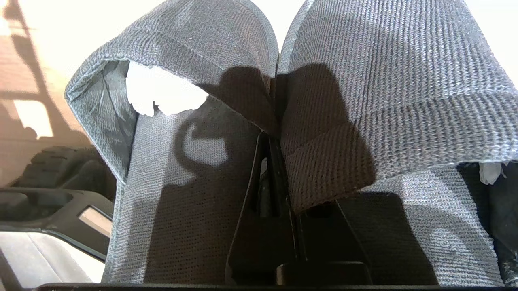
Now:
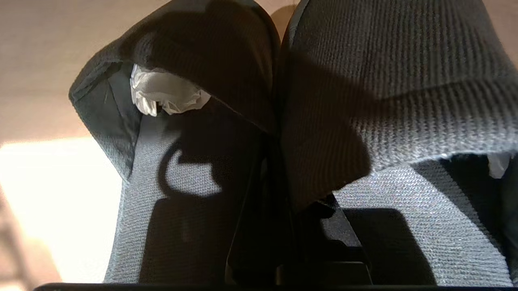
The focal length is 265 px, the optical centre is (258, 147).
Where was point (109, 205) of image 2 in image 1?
[132, 16]
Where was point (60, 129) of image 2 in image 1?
out of view
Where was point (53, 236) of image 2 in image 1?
[78, 45]
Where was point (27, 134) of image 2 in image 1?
out of view
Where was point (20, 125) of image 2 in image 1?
out of view
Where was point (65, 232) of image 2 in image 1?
[89, 41]
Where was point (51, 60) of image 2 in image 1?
out of view
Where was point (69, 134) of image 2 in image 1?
out of view
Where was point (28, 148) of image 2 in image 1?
out of view
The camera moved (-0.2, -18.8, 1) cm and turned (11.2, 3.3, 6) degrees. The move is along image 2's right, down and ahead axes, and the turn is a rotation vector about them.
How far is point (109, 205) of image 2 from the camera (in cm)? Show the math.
Same point in image 1: (132, 16)
Lens distortion: small
Without the rotation = (132, 16) rotated by (-11.2, -3.3, -6) degrees = (112, 86)
Parallax in y = 86 - 205 = -119 px
Pixels from centre = 86 - 147 = -61 px
Depth = (focal length × move down - pixels from centre × move ahead) / parallax = (265 × (-18.8) - (-61) × 1) / (-119) = (-4982 - (-61)) / (-119) = -4921 / (-119) = 41.4 cm
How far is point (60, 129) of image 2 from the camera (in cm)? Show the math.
Same point in image 1: out of view, so can't triangulate
Estimated depth ≈ 37.9 cm
